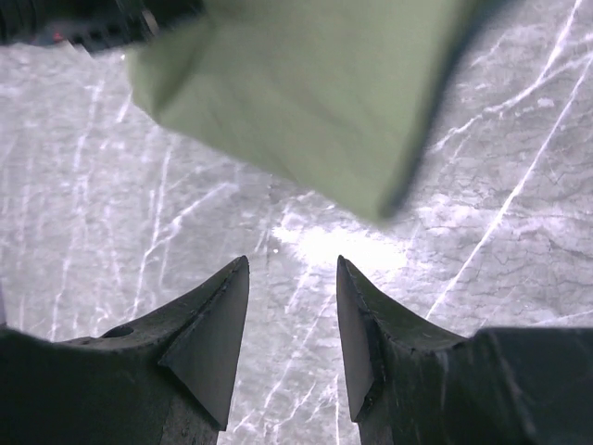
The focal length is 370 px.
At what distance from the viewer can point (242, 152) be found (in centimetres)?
32.5

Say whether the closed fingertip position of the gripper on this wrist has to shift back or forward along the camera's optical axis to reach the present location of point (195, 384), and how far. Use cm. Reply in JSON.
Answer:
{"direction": "back", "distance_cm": 7.0}

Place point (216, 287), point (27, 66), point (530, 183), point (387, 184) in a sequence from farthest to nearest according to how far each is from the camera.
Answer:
1. point (27, 66)
2. point (387, 184)
3. point (530, 183)
4. point (216, 287)

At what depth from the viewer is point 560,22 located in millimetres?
215

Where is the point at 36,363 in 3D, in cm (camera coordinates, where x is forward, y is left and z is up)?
(3.8, 2.8, -1.5)

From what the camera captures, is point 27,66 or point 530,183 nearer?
point 530,183

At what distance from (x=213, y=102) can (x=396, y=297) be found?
22.1cm

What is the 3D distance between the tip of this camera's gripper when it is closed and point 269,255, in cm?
19.1

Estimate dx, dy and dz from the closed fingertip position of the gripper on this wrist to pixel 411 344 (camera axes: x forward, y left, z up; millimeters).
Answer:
(-85, -24, -3)

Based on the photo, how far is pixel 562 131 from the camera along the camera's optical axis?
224mm

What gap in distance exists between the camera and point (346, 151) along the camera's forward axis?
28.3 cm

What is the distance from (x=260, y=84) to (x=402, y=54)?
0.367ft

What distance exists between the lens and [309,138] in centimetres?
29.2

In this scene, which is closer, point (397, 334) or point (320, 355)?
point (397, 334)

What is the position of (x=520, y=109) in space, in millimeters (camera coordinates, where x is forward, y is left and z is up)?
(231, -139, 71)

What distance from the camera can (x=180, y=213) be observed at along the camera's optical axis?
0.38 meters

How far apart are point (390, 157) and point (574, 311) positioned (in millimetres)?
161

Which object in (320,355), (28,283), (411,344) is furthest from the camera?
(28,283)

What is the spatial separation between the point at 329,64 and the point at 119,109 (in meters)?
0.25

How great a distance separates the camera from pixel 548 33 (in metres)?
0.22

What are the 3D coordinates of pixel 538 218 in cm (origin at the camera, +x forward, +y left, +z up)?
(23.8, -15.5, 0.2)

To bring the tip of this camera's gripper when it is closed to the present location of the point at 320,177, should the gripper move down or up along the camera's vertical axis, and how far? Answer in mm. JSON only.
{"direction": "up", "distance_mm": 54}

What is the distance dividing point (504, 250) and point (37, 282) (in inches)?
23.88

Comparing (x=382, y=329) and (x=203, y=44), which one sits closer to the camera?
(x=382, y=329)

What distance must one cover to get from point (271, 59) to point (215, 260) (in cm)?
19.7

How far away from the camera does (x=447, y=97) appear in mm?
248

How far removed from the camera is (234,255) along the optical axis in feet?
1.17
